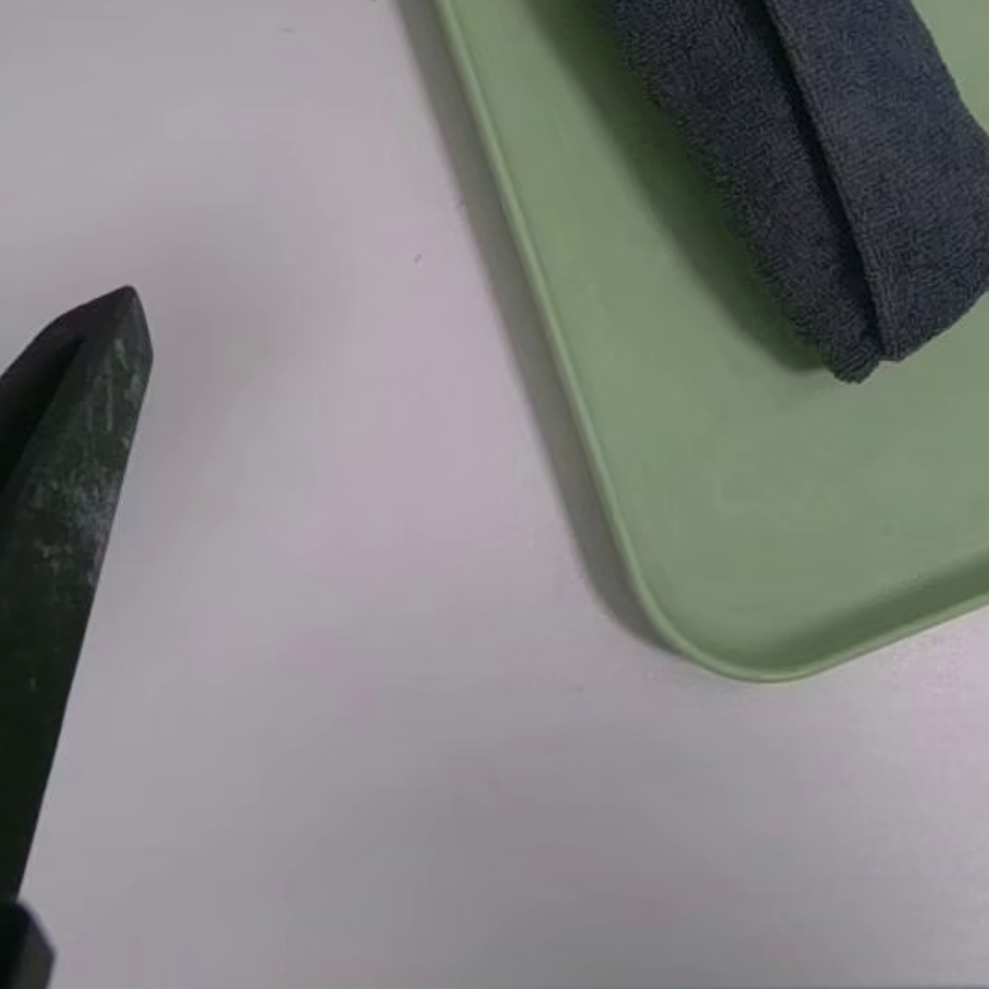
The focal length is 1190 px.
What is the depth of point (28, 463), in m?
0.092
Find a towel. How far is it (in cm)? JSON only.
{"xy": [809, 83], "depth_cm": 24.3}
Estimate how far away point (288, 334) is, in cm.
27.2
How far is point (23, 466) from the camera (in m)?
0.092
